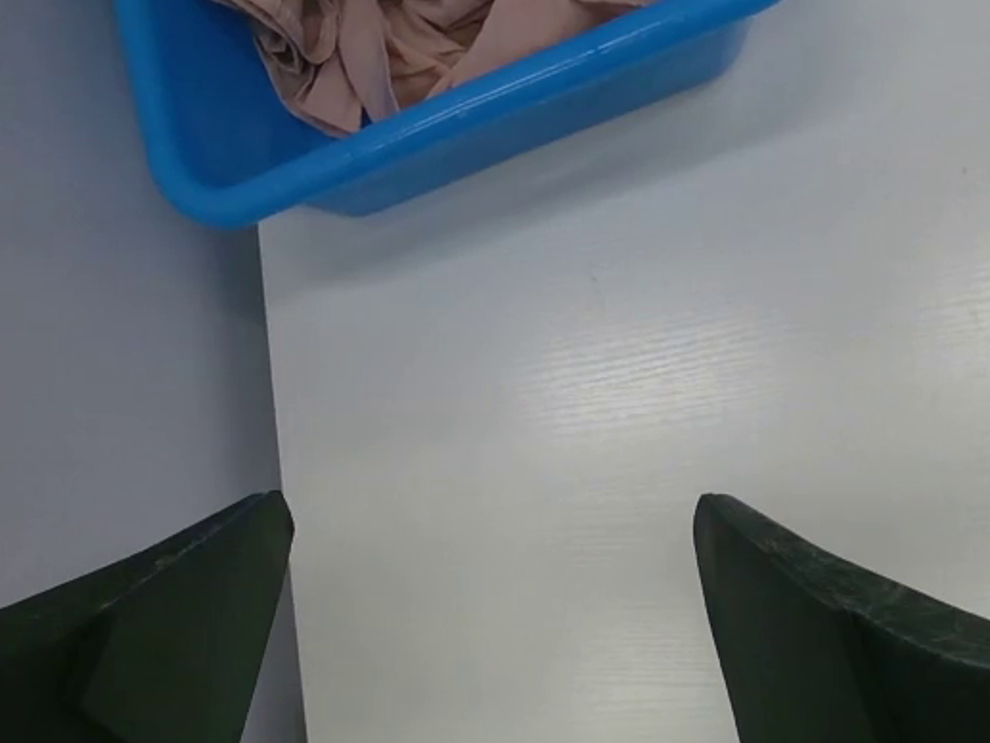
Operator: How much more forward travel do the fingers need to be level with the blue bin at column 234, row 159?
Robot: Approximately 10 inches.
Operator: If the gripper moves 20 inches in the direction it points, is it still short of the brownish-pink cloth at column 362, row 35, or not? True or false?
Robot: False.
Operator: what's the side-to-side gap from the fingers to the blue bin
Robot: Left 5 inches.
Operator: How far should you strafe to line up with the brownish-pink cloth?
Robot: Left 3 inches.
